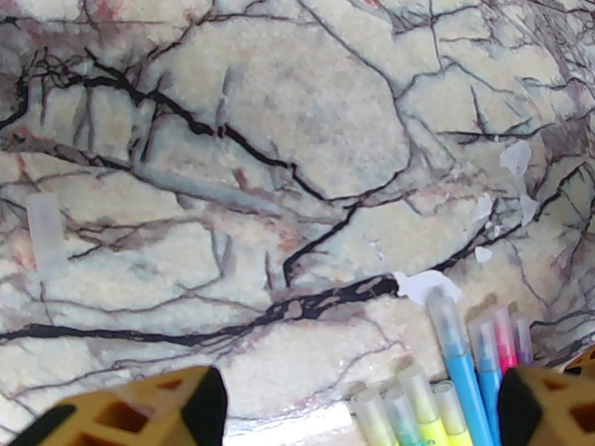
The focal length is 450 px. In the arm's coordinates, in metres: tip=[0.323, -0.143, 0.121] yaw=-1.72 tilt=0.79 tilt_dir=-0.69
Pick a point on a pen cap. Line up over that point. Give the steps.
Pen cap: pixel (368, 408)
Spot straight below the gripper: (224, 311)
Offset right in the picture ≈ 0.072 m
Offset up in the picture ≈ -0.056 m
Picture right, in the arm's axes = (cos(yaw), sin(yaw)) = (cos(-1.72), sin(-1.72)) = (-0.149, -0.989)
Picture up, in the arm's axes = (-sin(yaw), cos(yaw)) = (0.989, -0.149)
Move = offset right × picture right + offset up × picture up = 0.072 × (-0.149, -0.989) + (-0.056) × (0.989, -0.149) = (-0.066, -0.063) m
Goal = tip + move = (0.323, -0.143) + (-0.066, -0.063) = (0.257, -0.206) m
Distance to move = √((-0.066)² + (-0.063)²) = 0.091 m
Already lined up (within 0.02 m)? 0.091 ≥ 0.02, so no
